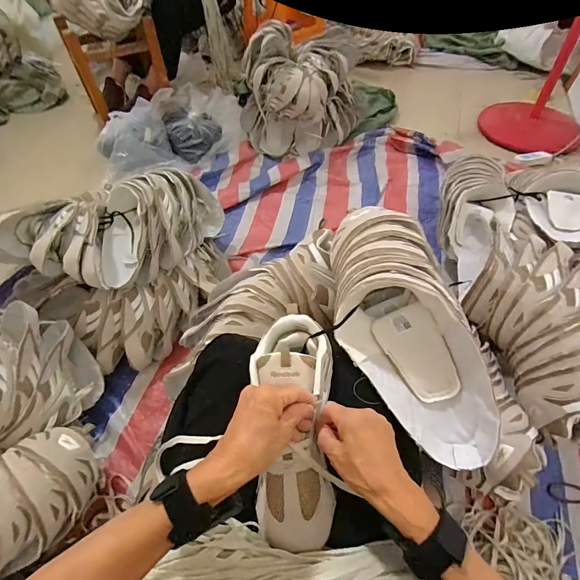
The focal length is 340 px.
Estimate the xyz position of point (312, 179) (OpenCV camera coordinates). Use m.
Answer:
(0.078, -0.390, 1.189)

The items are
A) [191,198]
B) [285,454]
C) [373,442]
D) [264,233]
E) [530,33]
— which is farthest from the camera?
[530,33]

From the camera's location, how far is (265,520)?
364mm

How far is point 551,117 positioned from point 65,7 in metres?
1.78

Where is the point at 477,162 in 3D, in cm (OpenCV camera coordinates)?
(55.7, -37.7, 99.7)

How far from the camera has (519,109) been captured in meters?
1.32

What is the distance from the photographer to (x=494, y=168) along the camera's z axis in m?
0.99

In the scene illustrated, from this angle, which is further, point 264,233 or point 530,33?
point 530,33

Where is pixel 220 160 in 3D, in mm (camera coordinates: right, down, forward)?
(-272, -506, 1311)

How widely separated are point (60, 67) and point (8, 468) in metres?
1.98

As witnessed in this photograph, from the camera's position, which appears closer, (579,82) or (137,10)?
(137,10)

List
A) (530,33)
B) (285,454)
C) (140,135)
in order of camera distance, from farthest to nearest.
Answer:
(530,33)
(140,135)
(285,454)

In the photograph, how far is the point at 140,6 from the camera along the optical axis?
1159 millimetres

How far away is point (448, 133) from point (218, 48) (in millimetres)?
1092

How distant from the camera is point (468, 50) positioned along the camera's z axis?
1.67 metres

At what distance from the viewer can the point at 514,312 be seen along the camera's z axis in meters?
0.60

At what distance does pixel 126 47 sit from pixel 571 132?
1666 millimetres

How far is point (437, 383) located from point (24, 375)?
68.9cm

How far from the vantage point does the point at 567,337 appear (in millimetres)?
524

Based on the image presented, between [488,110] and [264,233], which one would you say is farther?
[488,110]

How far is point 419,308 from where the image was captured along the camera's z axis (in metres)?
0.48

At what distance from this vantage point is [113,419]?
2.437 feet

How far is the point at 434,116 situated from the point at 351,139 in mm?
420
